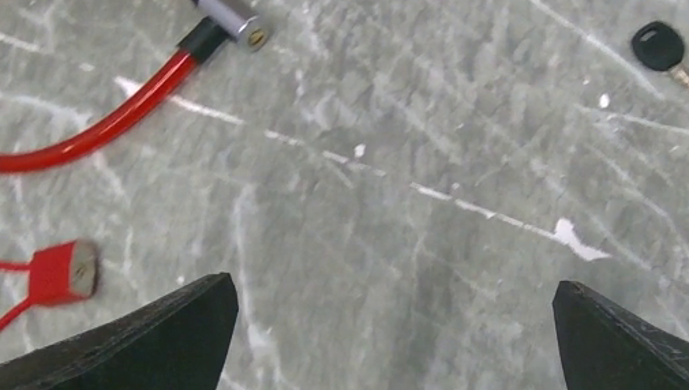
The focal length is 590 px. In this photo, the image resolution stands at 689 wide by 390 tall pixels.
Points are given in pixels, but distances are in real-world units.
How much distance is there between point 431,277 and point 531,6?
0.175 m

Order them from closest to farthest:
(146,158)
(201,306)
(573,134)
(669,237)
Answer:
(201,306), (669,237), (573,134), (146,158)

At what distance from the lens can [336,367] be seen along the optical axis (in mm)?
314

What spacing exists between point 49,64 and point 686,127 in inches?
16.02

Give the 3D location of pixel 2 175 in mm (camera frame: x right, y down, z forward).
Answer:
(-219, -12, 408)

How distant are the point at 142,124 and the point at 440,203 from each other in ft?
0.650

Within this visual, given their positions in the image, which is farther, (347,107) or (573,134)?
(347,107)

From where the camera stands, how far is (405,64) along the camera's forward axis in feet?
1.178

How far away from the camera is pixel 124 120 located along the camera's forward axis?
387mm

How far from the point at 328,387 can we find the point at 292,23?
0.226 metres

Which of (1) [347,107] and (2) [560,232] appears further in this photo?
(1) [347,107]

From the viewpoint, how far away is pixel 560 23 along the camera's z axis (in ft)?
1.121

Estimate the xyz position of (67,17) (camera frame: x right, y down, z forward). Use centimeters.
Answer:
(-18.9, -12.2, 43.6)

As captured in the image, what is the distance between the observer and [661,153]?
30.4 cm

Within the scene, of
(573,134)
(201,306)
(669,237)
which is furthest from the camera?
(573,134)

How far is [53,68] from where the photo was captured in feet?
1.395

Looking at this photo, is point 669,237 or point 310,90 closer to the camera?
point 669,237

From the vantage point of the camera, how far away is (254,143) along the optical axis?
0.368 meters

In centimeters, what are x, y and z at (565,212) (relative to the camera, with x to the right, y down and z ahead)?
(12.0, 0.9, 30.8)

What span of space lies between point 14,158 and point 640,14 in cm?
39.5

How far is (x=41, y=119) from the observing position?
0.415 metres

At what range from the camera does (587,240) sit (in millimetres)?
300

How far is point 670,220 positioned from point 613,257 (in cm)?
3.7
